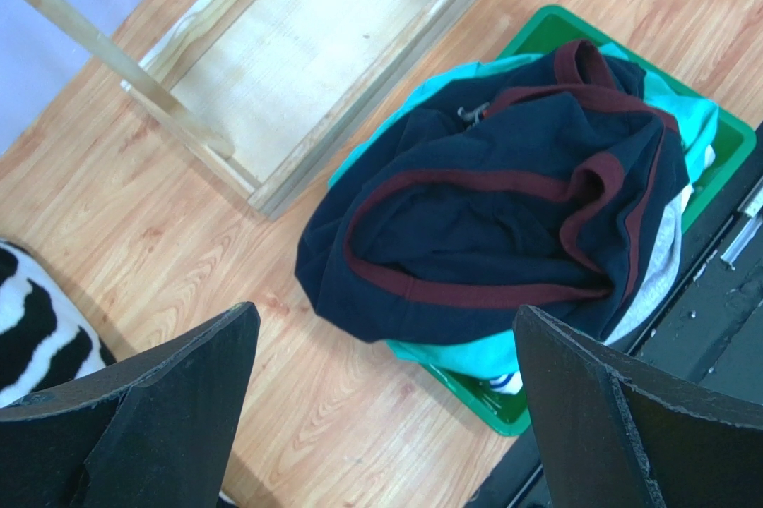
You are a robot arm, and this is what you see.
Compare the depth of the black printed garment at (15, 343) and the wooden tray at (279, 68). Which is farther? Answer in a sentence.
Seen from the camera, of the black printed garment at (15, 343) and the wooden tray at (279, 68) the further one is the wooden tray.
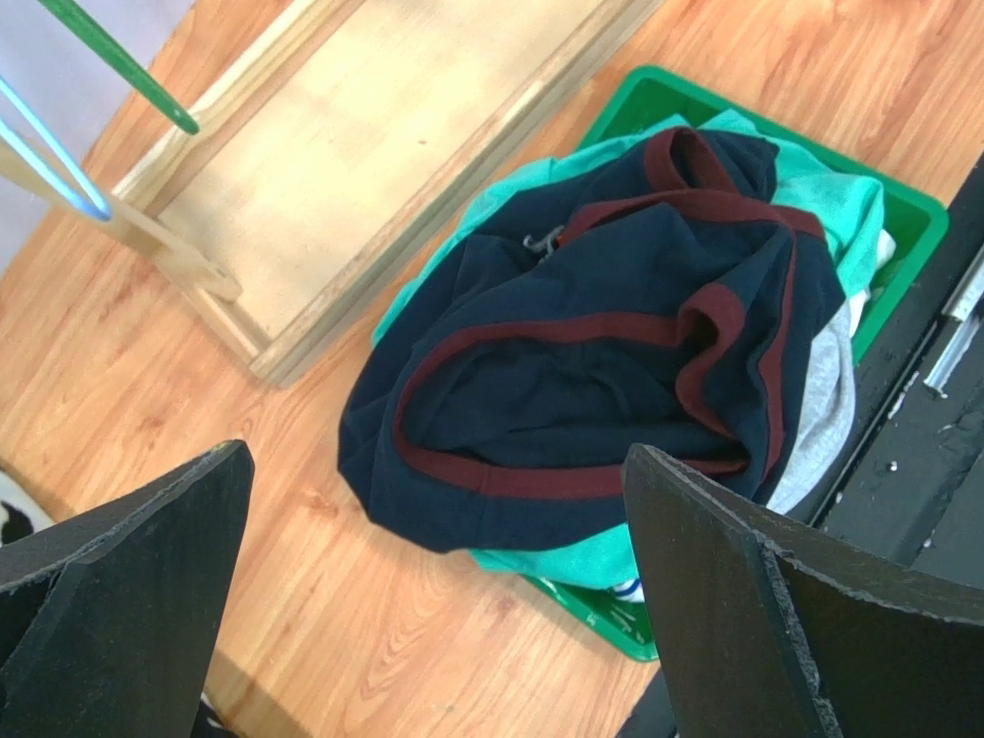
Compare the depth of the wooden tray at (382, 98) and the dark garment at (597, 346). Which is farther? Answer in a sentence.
Seen from the camera, of the wooden tray at (382, 98) and the dark garment at (597, 346) the further one is the wooden tray.
